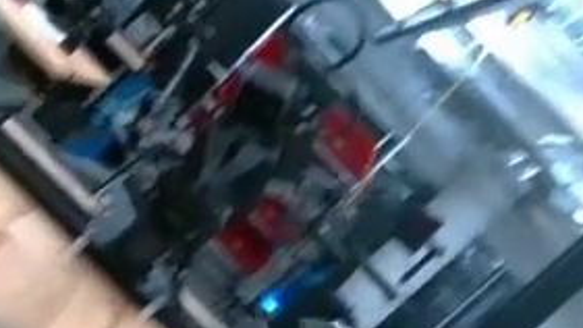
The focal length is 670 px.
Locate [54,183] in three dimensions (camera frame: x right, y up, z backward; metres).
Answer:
(-0.281, -0.023, -0.778)

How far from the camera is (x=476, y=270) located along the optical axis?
449.0 cm

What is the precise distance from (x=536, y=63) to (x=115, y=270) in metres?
4.210

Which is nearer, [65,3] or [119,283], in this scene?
[119,283]

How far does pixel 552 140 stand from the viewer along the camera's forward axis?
4494 mm

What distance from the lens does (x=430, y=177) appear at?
4563mm

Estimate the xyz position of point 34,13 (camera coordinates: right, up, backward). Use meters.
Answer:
(-0.862, 0.501, -2.232)

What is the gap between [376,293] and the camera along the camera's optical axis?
457.3cm

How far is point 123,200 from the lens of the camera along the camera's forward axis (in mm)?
779

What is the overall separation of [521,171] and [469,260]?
2.162 feet

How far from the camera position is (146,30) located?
15.530 ft

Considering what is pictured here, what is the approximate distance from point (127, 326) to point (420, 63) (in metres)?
4.115

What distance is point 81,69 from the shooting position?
215.0cm

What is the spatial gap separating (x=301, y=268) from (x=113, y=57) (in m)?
1.871

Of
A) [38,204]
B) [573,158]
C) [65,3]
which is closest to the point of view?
[38,204]

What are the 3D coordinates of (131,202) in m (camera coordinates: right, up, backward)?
(-0.188, -0.045, -0.775)

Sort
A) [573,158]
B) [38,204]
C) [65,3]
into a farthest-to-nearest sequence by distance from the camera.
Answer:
[573,158] > [65,3] > [38,204]

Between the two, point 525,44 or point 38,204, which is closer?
point 38,204

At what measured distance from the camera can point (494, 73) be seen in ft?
14.953

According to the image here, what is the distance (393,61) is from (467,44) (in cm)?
47.8

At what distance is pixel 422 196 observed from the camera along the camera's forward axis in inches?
179.92

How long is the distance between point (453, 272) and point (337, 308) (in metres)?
0.802

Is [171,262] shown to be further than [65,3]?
No
